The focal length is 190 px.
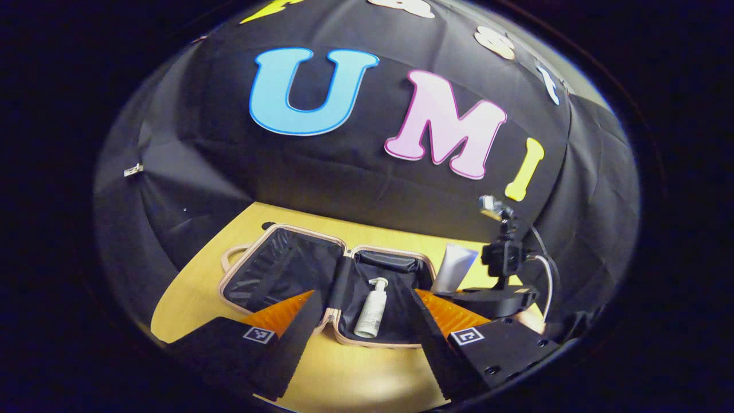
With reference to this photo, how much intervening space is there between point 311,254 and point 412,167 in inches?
15.84

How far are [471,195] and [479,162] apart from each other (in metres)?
0.144

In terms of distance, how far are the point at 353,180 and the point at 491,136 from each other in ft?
1.600

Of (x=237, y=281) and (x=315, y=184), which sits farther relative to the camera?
(x=315, y=184)

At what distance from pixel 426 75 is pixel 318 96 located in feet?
0.981

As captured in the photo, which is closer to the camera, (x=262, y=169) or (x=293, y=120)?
(x=293, y=120)

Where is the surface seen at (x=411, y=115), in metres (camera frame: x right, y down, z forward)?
(0.120, -0.290, 0.421)

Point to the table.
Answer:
[189, 297]

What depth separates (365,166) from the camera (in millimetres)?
513

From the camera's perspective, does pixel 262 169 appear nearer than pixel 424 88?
No

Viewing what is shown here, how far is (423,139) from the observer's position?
0.461 meters

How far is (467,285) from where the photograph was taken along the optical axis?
1.583 feet

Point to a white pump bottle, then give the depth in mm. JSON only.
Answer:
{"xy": [371, 310], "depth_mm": 320}

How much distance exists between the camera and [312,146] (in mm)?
461

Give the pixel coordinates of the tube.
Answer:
(456, 267)

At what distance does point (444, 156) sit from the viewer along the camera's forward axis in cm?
49.7

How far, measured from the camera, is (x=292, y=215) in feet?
2.082

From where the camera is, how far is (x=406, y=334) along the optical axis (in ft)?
0.951

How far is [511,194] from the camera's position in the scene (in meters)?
0.572

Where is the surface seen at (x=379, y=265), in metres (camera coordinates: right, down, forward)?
(0.035, 0.174, 0.487)
